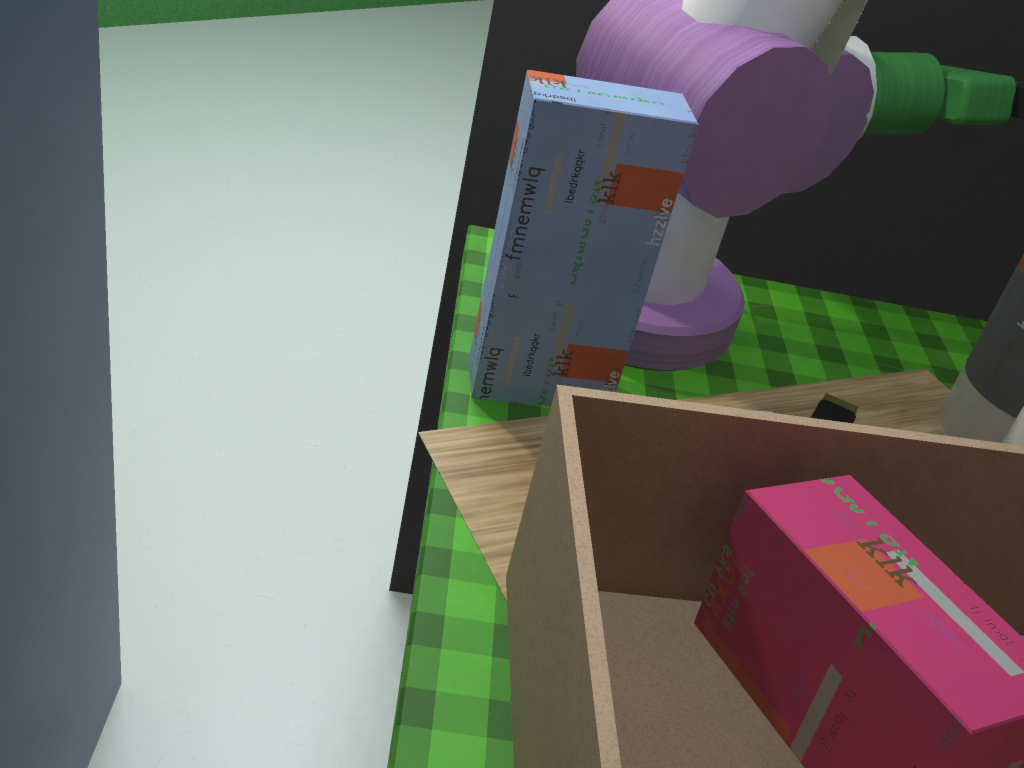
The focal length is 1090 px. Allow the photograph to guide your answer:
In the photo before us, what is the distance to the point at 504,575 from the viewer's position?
539 millimetres

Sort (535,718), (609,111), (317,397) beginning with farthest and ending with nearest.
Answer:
(317,397) → (609,111) → (535,718)

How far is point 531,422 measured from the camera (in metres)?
0.64

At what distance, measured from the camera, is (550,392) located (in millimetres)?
650

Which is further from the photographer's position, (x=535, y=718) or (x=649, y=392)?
(x=649, y=392)

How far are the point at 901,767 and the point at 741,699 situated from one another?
12.2 centimetres

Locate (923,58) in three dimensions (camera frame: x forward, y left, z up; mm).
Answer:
(822, -311, 246)

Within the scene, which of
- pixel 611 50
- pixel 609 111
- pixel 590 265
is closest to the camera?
pixel 609 111

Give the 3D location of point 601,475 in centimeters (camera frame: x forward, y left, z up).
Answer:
(49.3, -4.1, -4.1)

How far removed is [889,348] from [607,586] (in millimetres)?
366

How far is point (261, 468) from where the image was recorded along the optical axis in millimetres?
1487

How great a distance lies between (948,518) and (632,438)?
0.16 m

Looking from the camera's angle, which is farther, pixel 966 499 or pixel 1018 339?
pixel 1018 339

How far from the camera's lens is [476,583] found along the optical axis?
0.53 metres

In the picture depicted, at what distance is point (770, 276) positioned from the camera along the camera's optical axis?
1.07 m

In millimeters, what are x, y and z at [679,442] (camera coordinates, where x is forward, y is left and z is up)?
(483, -74, -26)

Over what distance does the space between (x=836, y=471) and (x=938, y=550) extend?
80 millimetres

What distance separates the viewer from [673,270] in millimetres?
697

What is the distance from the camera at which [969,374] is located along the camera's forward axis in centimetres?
69.8

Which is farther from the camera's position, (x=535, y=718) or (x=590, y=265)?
(x=590, y=265)

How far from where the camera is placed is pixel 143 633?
1.24 meters

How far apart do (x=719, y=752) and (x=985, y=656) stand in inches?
5.23

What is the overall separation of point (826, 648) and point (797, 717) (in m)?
0.04
